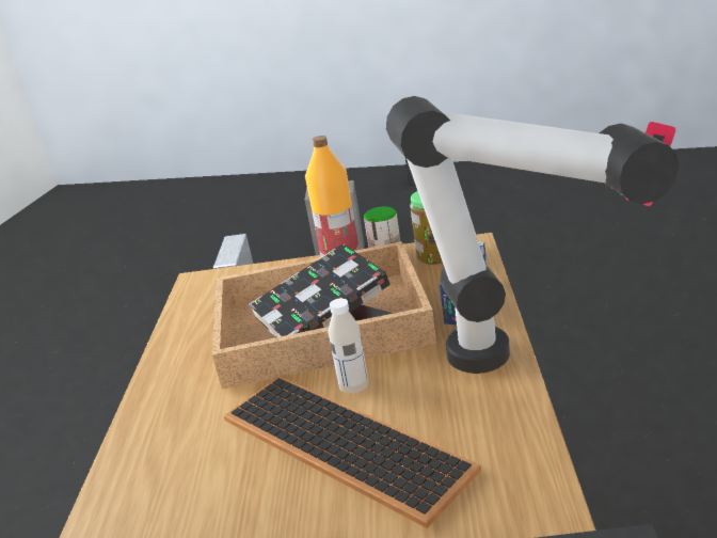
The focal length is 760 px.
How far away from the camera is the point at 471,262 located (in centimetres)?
123.5

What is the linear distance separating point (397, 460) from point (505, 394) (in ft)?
0.769

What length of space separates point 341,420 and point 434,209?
0.369 metres

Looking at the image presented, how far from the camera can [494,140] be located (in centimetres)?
107.6

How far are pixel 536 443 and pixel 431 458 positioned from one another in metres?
0.161

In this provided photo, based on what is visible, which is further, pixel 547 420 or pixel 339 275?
pixel 339 275

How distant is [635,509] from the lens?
6.641ft

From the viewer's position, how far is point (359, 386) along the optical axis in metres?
1.316

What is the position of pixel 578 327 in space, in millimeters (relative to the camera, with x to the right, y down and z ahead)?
(821, 217, 2819)

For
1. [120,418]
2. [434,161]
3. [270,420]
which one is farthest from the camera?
[120,418]

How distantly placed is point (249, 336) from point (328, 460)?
1.445 ft

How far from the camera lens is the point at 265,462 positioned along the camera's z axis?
47.17 inches

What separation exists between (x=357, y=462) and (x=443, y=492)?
0.477 feet

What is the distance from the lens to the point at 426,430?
1204 mm

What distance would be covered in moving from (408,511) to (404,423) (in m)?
0.204

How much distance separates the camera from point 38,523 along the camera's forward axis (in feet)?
7.708

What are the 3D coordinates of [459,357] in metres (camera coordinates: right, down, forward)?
(0.174, 0.152, 1.311)

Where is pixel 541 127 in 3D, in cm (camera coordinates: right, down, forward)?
(25.7, -19.9, 106.6)

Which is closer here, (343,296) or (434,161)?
(434,161)

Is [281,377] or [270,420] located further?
[281,377]

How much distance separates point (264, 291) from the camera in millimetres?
1639

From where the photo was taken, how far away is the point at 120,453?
4.187 feet

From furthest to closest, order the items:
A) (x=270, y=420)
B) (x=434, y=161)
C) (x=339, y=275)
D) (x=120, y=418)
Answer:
(x=339, y=275) > (x=120, y=418) > (x=270, y=420) > (x=434, y=161)
